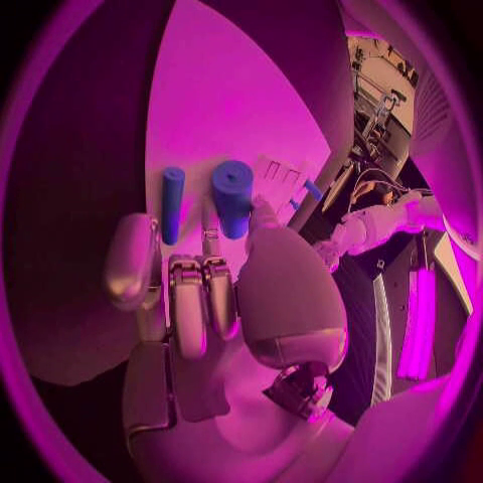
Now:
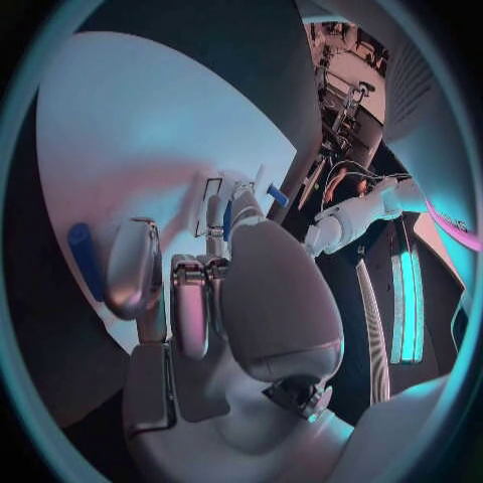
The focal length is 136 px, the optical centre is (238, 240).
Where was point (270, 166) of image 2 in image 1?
[309, 159]
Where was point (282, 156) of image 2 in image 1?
[318, 152]
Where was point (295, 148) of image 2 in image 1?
[329, 146]
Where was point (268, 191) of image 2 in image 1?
[305, 184]
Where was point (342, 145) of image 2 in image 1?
[372, 152]
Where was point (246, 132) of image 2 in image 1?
[298, 125]
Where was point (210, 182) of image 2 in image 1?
[272, 159]
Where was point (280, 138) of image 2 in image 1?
[320, 135]
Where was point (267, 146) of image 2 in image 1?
[310, 140]
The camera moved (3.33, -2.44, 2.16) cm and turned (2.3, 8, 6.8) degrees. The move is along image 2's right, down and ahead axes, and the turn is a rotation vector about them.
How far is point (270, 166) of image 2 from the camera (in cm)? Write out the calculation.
Same point in image 1: (309, 159)
Lens distortion: too large to triangulate
Depth ≈ 21.8 cm
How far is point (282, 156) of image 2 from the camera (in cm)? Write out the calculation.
Same point in image 1: (318, 152)
Lens distortion: too large to triangulate
Depth ≈ 23.7 cm
